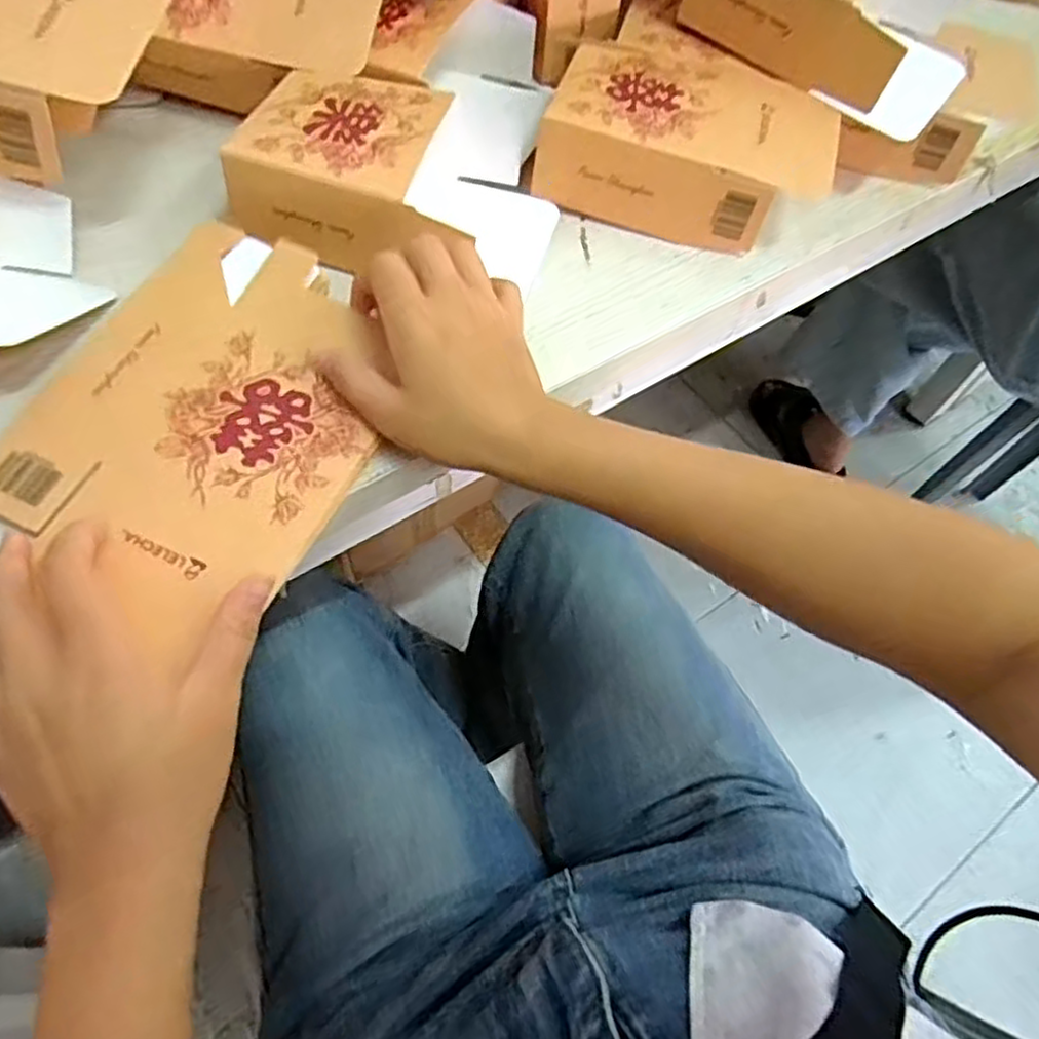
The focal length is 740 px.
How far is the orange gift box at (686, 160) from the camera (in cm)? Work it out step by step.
Edges: (539, 123), (833, 182)
Actual size ≈ 18.6 cm
Size in the image = √((833 - 539)² + (182 - 123)²) = 300 px
Depth = focal length · actual size / size in the image = 740 · 18.6 / 300 = 45.9 cm
